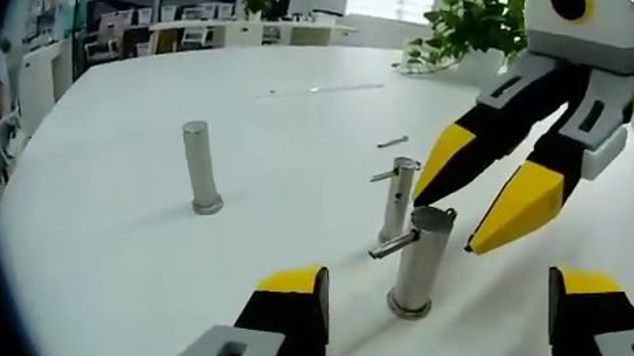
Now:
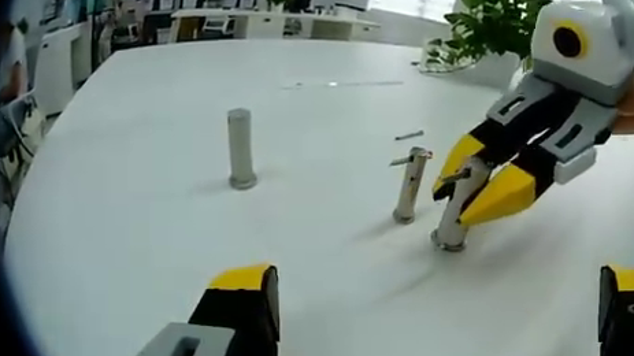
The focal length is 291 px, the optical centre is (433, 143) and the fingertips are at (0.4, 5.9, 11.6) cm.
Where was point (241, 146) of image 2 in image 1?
[201, 164]
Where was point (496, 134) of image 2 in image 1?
[488, 122]
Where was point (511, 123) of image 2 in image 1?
[507, 107]
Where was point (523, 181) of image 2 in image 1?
[550, 181]
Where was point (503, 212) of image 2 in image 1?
[526, 229]
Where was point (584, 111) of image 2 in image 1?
[599, 85]
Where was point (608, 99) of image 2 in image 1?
[624, 67]
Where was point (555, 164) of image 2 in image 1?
[583, 154]
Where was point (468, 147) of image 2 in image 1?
[456, 139]
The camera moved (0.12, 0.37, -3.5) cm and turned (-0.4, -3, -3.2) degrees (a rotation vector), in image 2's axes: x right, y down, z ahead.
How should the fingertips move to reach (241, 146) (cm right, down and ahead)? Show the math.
Same point in image 1: (201, 164)
Lens distortion: too large to triangulate
Depth: about 19.4 cm
Right of the camera: about -15.3 cm
Down from the camera: about 0.2 cm
From the fingertips = (right, down, depth) - fingertips = (-15.3, 0.2, 19.4) - (0.4, 5.9, 11.6) = (-15.7, -5.7, 7.8) cm
Between the fingers? no
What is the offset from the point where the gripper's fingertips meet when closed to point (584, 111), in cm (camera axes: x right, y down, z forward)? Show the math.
Same point in image 1: (599, 85)
Lens distortion: large, but it has little effect on this depth
With the camera's turn undone = (599, 85) rotated by (0.4, 3, 3.2) degrees = (623, 91)
Parallax in x = 623 - 584 = 39 px
Pixels from centre = 623 - 433 = 190 px
Depth = (focal length * move right - pixels from centre * move ahead) / parallax = (291 * 0.12 - 190 * (-3.5)) / 39 = (34.92 - (-665)) / 39 = 699.92 / 39 = 17.9 cm
Right of the camera: about 10.3 cm
Down from the camera: about -2.2 cm
From the fingertips = (right, down, depth) - fingertips = (10.3, -2.2, 17.9) - (0.4, 5.9, 11.6) = (9.9, -8.1, 6.3) cm
Between the fingers? no
